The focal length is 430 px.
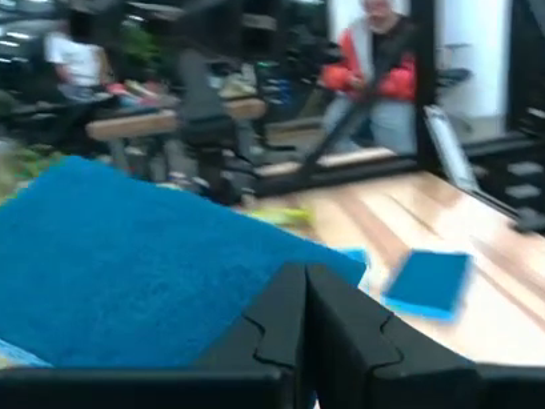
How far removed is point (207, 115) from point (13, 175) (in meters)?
0.331

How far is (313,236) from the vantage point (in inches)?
21.67

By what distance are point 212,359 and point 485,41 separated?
13.517 feet

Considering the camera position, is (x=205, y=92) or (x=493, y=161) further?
(x=493, y=161)

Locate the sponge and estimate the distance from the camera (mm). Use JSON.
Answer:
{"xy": [103, 271], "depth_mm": 110}

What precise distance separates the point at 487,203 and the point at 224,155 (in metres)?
0.383

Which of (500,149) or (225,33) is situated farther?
(500,149)

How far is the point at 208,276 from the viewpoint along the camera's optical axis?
0.364 ft

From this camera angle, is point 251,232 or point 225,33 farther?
point 225,33

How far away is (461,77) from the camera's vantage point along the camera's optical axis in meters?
3.773

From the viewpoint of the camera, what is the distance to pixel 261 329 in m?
0.069

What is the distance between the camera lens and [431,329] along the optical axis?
358mm

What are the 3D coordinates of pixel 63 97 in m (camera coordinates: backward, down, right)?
(-3.698, -0.925, -1.818)

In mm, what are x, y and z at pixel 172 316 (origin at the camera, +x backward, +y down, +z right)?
(-103, 27, -24)

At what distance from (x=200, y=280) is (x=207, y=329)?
0.54 inches

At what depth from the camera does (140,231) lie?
11.9cm

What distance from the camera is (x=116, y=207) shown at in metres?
0.124

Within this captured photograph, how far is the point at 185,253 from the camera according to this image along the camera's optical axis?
0.115 m
